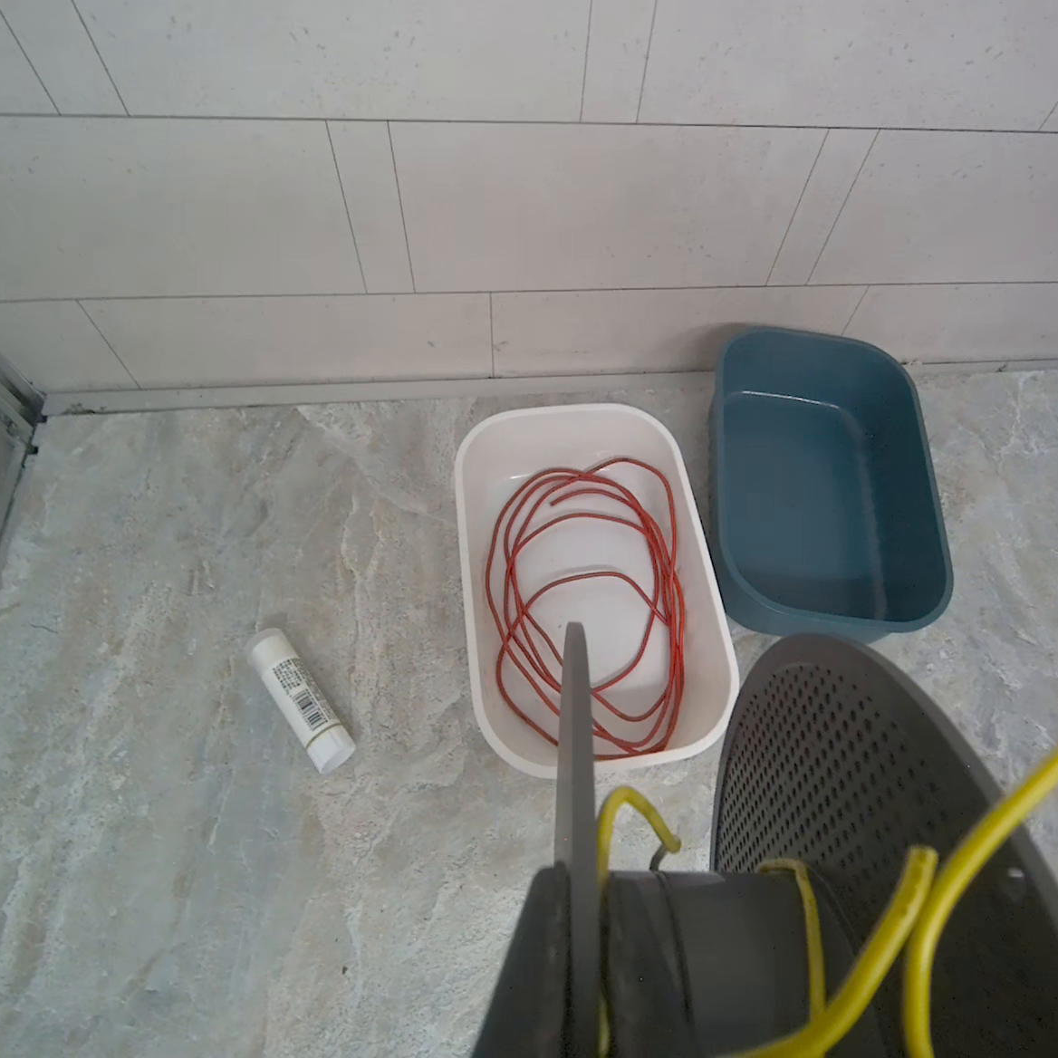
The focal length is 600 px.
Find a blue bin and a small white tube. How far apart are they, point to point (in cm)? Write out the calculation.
Blue bin: pixel (827, 527), depth ≈ 49.9 cm
Small white tube: pixel (277, 663), depth ≈ 39.3 cm
Offset across the image ≈ 41.0 cm
Depth offset = 49.9 - 39.3 = 10.6 cm
Total distance = √(offset across the image² + depth offset²) = √(41.0² + 10.6²) = 42.3 cm
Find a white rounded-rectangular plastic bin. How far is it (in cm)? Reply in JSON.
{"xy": [524, 440], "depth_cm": 46.4}
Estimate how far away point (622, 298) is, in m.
0.516
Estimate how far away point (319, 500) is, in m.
0.474
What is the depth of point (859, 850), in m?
0.118
